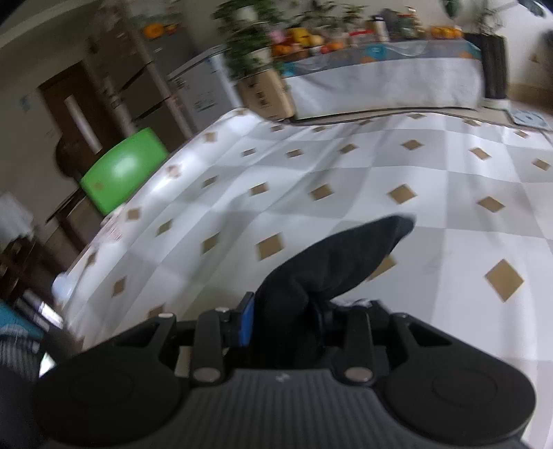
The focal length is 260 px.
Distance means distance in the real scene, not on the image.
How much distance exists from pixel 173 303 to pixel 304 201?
324mm

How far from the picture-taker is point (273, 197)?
1.866 ft

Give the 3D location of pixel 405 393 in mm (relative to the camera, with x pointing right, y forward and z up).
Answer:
(28, 46, -35)

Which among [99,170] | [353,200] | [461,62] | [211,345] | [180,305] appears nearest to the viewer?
[211,345]

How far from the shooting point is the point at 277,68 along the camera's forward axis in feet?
4.605

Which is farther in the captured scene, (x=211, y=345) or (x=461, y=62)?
(x=461, y=62)

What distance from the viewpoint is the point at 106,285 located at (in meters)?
0.527

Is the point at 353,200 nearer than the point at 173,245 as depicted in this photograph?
Yes

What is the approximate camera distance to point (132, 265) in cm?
54.4

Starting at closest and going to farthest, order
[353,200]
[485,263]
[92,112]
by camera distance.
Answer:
1. [485,263]
2. [353,200]
3. [92,112]

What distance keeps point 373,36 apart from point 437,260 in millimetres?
1594

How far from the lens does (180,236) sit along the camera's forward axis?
0.558 m

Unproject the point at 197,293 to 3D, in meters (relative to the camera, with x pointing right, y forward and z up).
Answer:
(-0.142, 0.407, -0.091)

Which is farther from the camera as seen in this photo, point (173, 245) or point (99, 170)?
point (99, 170)

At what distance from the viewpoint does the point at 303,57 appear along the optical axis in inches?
53.18

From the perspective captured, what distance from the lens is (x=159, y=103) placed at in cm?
174.8

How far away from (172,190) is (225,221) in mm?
299

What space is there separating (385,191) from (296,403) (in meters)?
0.461

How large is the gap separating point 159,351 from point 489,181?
55.2cm

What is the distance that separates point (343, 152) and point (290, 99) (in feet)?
3.756

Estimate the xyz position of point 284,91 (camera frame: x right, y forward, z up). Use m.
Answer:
(0.014, 1.480, 0.957)

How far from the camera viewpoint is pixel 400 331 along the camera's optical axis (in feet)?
0.253

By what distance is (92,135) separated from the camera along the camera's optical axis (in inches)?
106.92
